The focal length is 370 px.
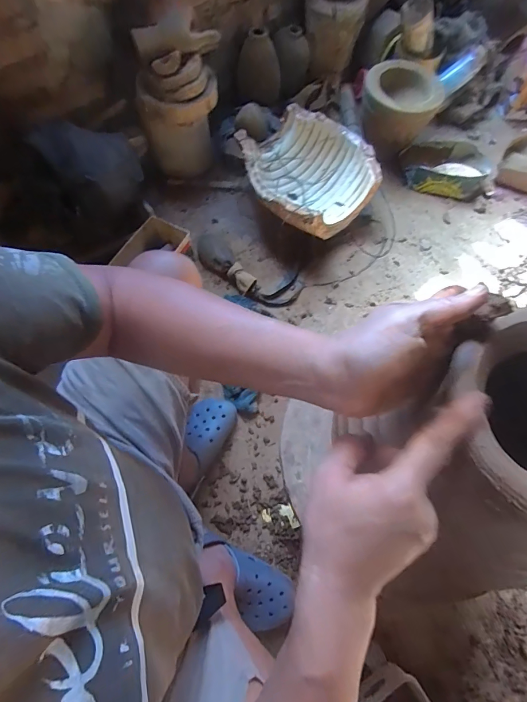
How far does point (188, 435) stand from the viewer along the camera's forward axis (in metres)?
0.771

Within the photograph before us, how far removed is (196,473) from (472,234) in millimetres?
975

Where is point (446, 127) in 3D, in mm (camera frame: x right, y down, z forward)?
(590, -719, 1184)

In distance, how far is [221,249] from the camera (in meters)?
0.964

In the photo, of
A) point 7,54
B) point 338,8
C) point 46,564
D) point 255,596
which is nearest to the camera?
point 46,564

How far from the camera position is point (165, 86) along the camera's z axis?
34.20 inches

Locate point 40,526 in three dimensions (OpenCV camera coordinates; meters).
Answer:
(-0.130, 0.102, 0.214)

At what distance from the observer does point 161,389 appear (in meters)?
0.529

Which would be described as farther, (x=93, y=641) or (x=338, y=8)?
(x=338, y=8)

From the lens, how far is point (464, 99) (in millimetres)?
1143

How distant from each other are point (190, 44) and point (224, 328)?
90.4cm

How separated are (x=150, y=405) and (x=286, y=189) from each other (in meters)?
0.791

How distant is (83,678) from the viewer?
8.01 inches

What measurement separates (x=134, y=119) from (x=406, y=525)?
1.165m

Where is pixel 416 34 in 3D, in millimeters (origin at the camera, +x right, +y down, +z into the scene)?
(437, -902, 1048)

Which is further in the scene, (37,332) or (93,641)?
(37,332)

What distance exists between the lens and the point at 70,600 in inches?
8.09

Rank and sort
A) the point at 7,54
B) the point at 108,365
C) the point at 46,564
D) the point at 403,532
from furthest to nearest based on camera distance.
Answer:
1. the point at 7,54
2. the point at 108,365
3. the point at 403,532
4. the point at 46,564

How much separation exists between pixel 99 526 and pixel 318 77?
4.515ft

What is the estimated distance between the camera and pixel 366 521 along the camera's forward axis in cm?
25.1

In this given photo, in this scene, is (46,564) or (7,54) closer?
(46,564)

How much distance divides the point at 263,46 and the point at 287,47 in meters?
0.153

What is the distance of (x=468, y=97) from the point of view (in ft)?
3.741
